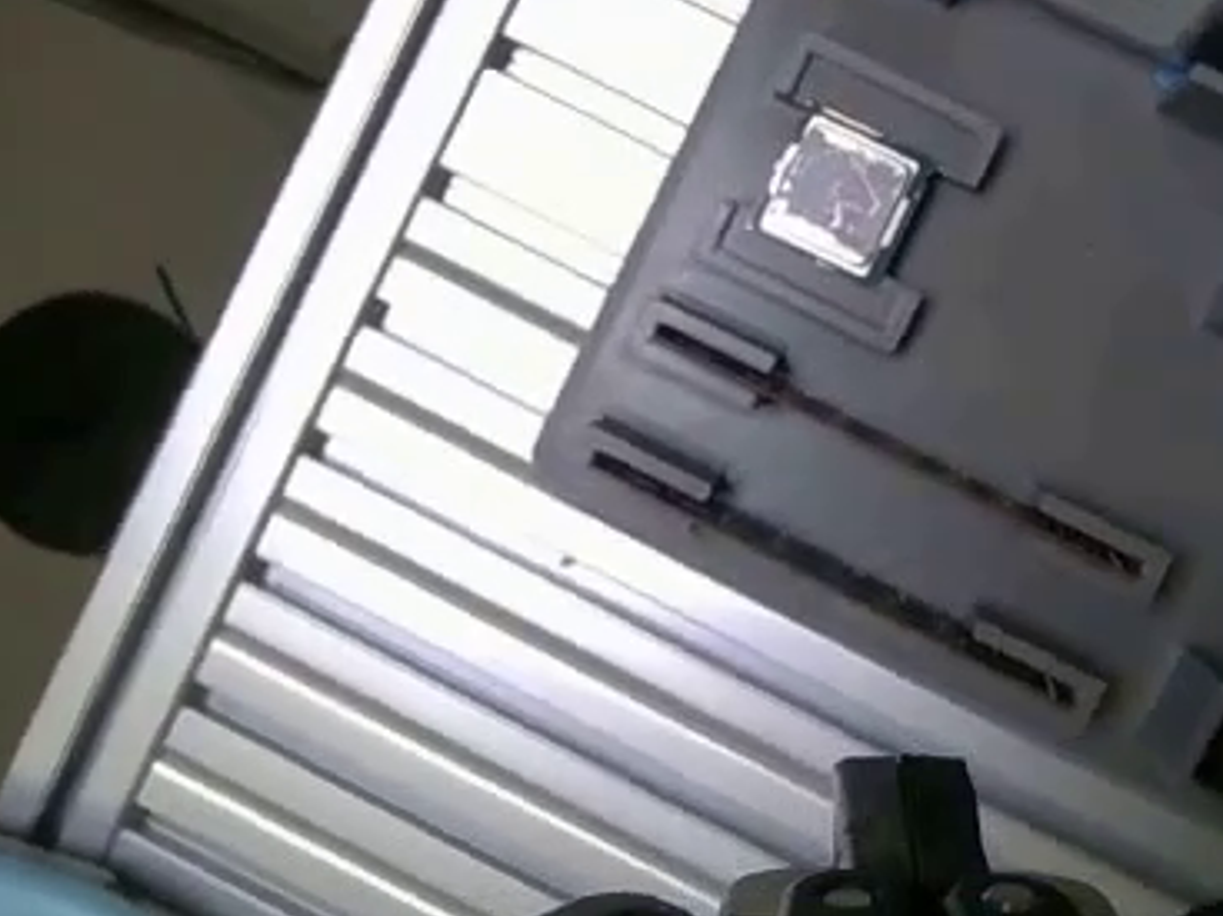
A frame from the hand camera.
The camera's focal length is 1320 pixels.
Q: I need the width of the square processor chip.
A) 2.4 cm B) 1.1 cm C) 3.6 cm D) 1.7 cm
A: C
